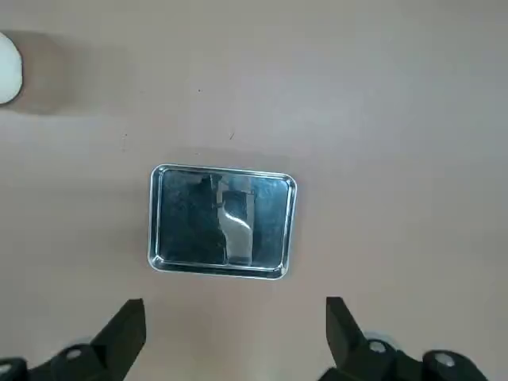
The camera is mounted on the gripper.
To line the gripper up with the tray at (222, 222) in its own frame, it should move 54 millimeters left and 52 millimeters down.
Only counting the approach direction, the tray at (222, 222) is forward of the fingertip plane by 420 millimeters.
